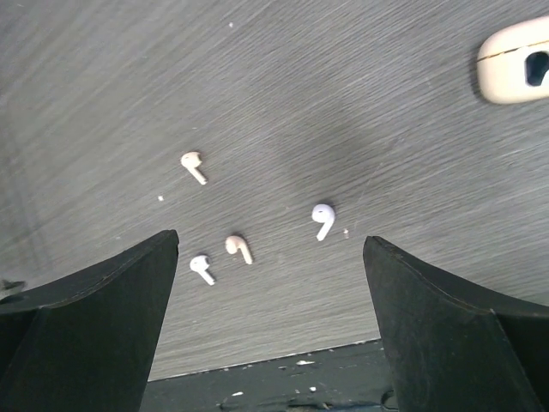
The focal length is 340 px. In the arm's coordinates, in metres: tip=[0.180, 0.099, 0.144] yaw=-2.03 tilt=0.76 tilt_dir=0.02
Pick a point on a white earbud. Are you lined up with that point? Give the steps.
White earbud: pixel (322, 214)
Going straight down, the gripper lands at: (339, 196)
Gap right in the picture ≈ -0.010 m
Gap up in the picture ≈ -0.013 m
Picture right, in the arm's axes = (cos(yaw), sin(yaw)) = (cos(-2.03), sin(-2.03)) = (-0.443, -0.896)
Picture up, in the arm's axes = (-sin(yaw), cos(yaw)) = (0.896, -0.443)
Move = gap right × picture right + gap up × picture up = -0.010 × (-0.443, -0.896) + (-0.013) × (0.896, -0.443) = (-0.007, 0.015) m
Target = tip + move = (0.180, 0.099) + (-0.007, 0.015) = (0.173, 0.114) m
Length of the move = √((-0.007)² + 0.015²) = 0.017 m
Lined up (within 0.02 m)? 0.017 < 0.02, so yes
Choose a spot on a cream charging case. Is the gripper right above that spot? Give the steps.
Cream charging case: pixel (513, 57)
Going straight down, the gripper lands at: (339, 196)
Gap right in the picture ≈ 0.102 m
Gap up in the picture ≈ 0.094 m
Picture right, in the arm's axes = (cos(yaw), sin(yaw)) = (cos(-2.03), sin(-2.03)) = (-0.443, -0.896)
Picture up, in the arm's axes = (-sin(yaw), cos(yaw)) = (0.896, -0.443)
Move = gap right × picture right + gap up × picture up = 0.102 × (-0.443, -0.896) + 0.094 × (0.896, -0.443) = (0.039, -0.133) m
Target = tip + move = (0.180, 0.099) + (0.039, -0.133) = (0.219, -0.034) m
Length of the move = √(0.039² + (-0.133)²) = 0.139 m
Lined up (within 0.02 m)? 0.139 ≥ 0.02, so no
